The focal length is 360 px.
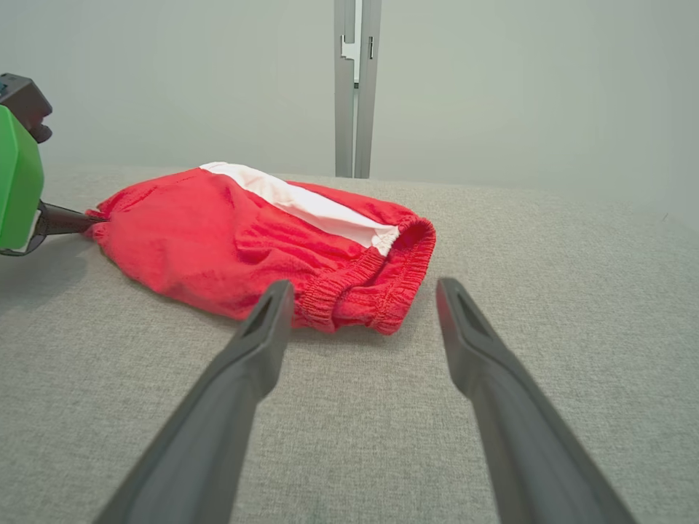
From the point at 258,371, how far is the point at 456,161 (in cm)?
74.9

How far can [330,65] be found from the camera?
0.661m

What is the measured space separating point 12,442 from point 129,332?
8.0cm

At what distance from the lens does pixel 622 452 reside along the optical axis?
0.187 m

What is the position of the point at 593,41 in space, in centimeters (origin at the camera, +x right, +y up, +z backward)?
(42.3, 38.2, -60.1)

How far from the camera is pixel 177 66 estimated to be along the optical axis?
677 millimetres

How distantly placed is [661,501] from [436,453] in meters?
0.114

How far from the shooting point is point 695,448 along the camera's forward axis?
0.621ft

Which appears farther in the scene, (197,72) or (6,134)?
(197,72)

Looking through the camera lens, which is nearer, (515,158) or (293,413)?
(293,413)

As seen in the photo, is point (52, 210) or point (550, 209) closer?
point (52, 210)

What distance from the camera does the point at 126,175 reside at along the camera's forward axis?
445mm

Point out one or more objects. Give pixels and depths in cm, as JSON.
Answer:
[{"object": "metal post", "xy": [355, 87], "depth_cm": 68.4}, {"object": "garment", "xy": [236, 233], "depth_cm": 27.0}]

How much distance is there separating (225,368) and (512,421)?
0.191 feet

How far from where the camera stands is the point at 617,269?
31.6 centimetres

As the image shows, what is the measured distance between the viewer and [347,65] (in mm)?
660

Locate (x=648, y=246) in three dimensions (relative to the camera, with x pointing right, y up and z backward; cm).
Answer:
(30.3, 1.6, -35.5)

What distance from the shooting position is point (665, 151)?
696mm
